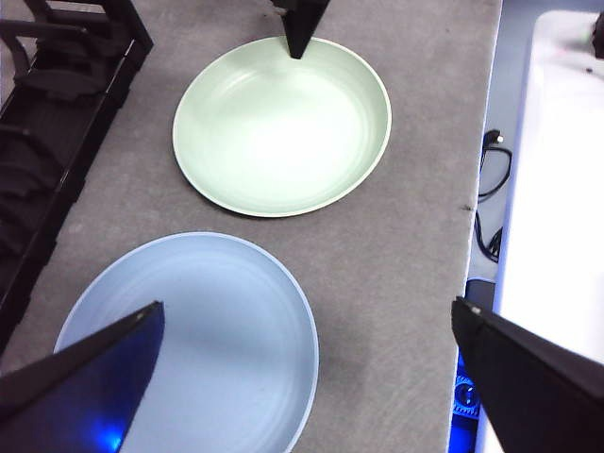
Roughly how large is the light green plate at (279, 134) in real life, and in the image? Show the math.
Real size ≈ 20.2 cm
Edges: (174, 121), (389, 133)
Size in pixels = √((389 - 174)² + (133 - 121)²) = 215 px
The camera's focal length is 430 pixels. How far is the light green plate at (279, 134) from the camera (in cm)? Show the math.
Depth = focal length · real size / size in pixels = 430 · 20.2 / 215 = 40.4 cm
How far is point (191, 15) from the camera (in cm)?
49.5
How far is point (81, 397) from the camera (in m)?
0.083
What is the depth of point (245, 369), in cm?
32.6
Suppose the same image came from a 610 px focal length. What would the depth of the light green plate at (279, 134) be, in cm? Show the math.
Depth = focal length · real size / size in pixels = 610 · 20.2 / 215 = 57.3 cm
